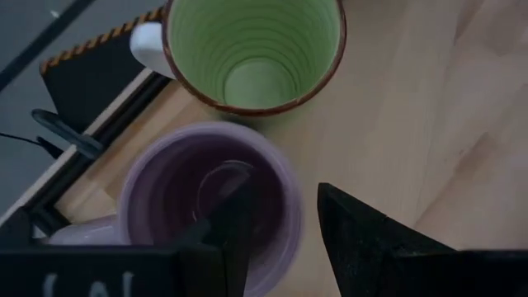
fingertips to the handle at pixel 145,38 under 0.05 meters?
no
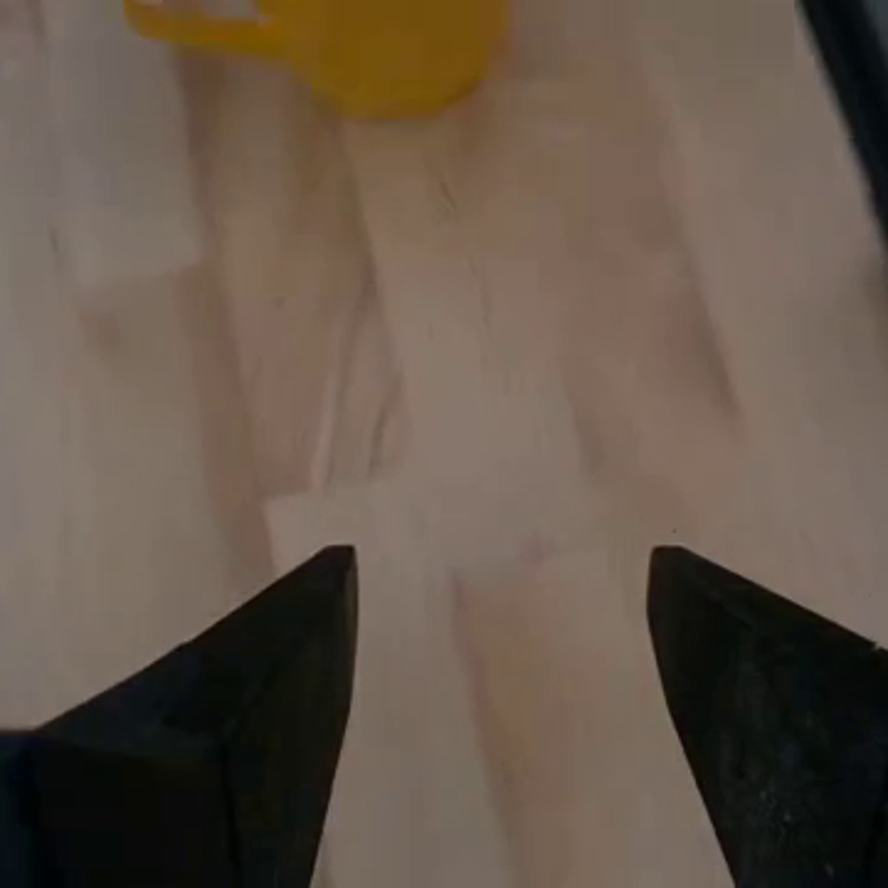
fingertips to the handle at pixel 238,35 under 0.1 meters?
no
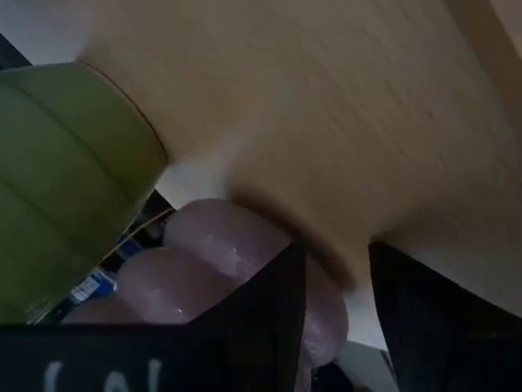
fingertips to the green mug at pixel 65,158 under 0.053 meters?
no
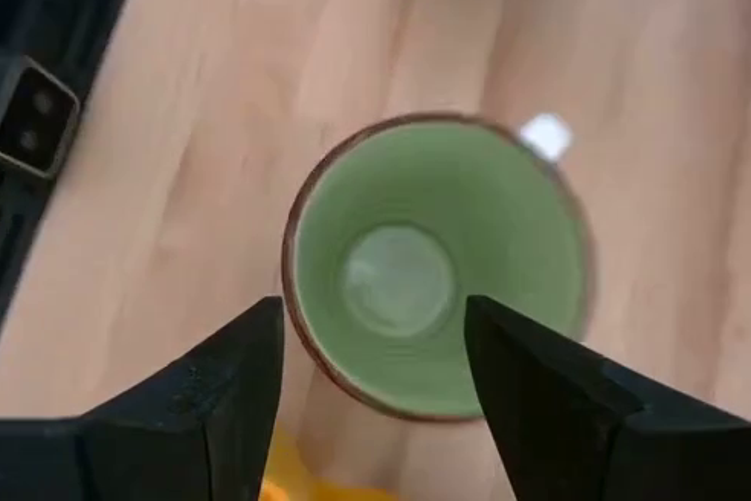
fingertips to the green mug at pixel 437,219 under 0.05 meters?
no
